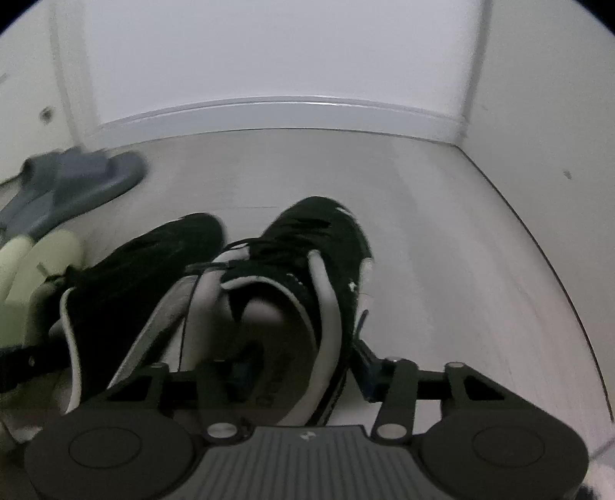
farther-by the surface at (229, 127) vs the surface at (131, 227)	17.1 cm
